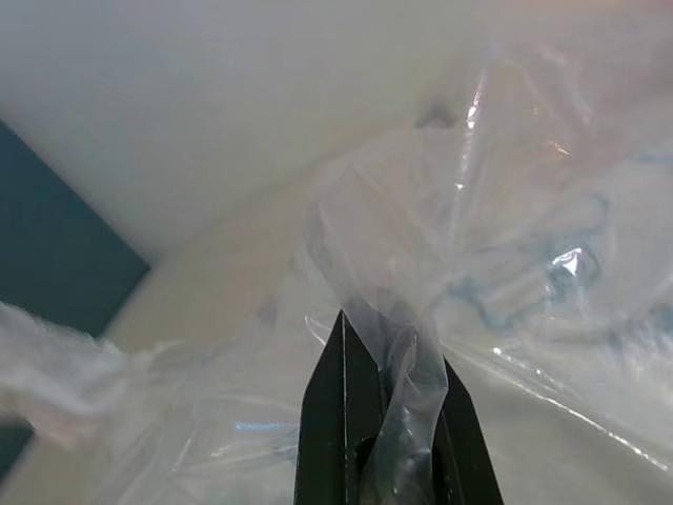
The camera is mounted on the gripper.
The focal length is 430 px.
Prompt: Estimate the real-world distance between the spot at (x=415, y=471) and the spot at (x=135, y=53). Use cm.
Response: ~95.8 centimetres

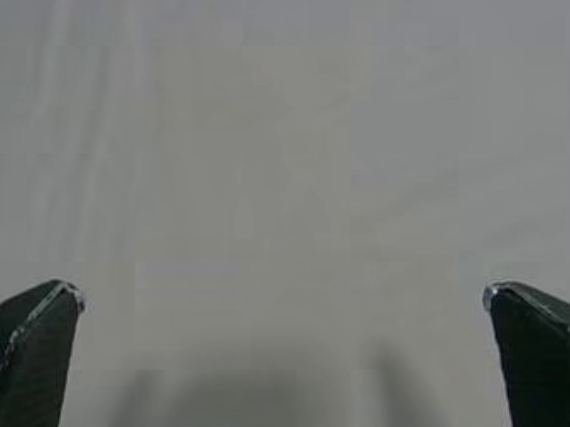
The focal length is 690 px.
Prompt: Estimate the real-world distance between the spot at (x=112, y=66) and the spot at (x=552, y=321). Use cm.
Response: ~27.7 centimetres

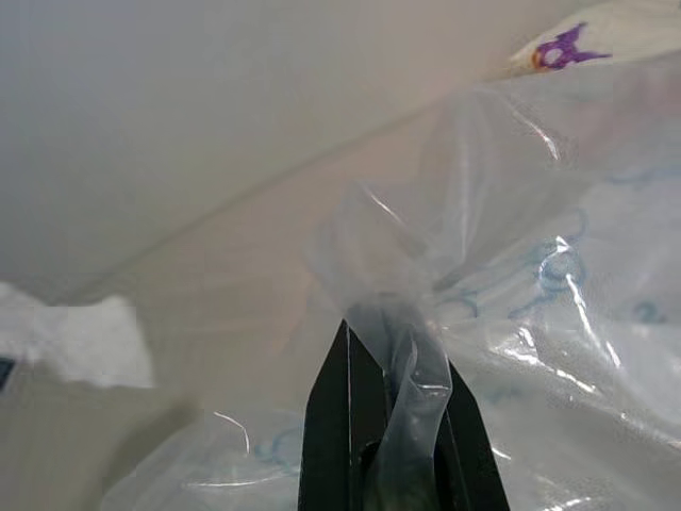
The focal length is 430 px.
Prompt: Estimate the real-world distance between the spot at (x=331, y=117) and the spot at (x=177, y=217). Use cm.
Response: ~39.1 centimetres

